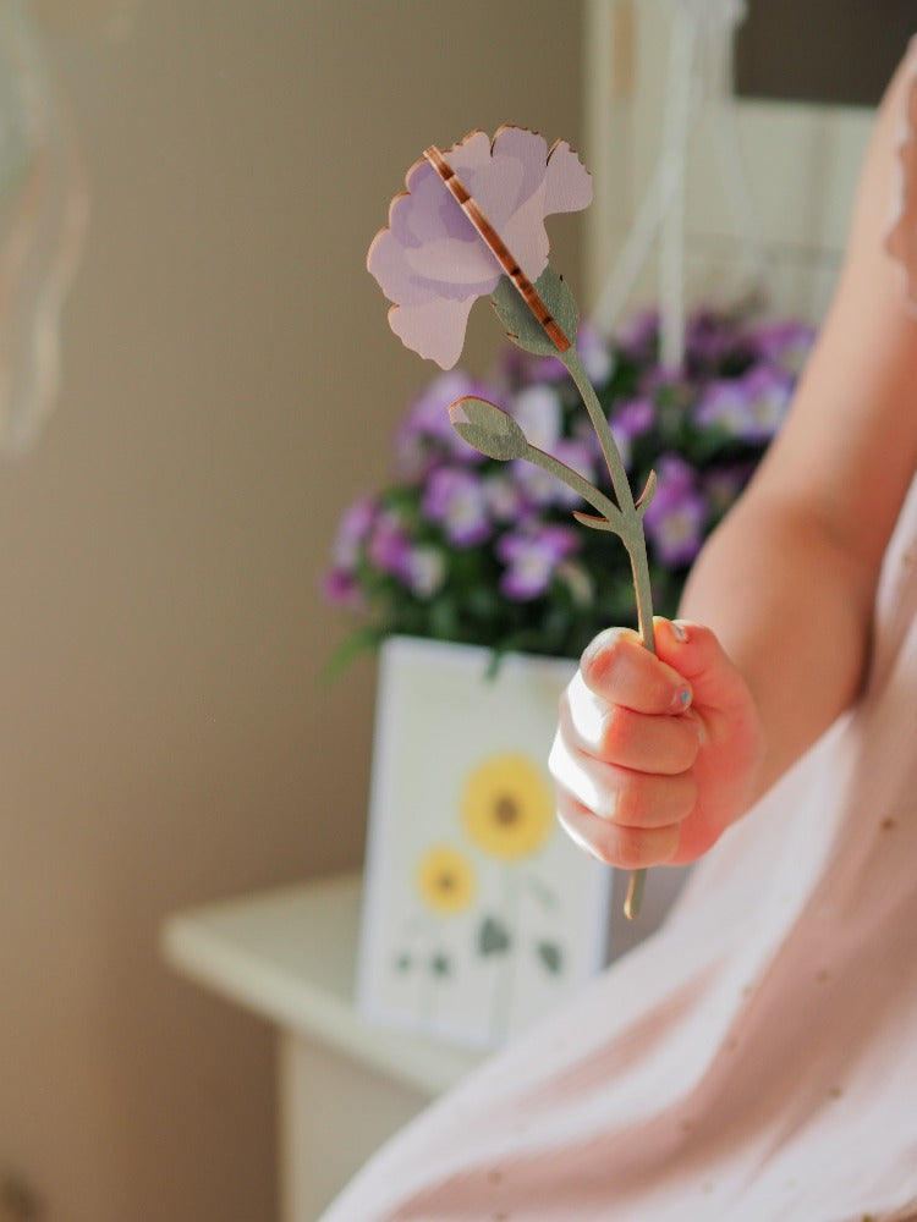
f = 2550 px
| est. length of the purple flower head @ (452, 245) | 7 cm |
| the purple flower head @ (452, 245) distance to camera | 69 cm |
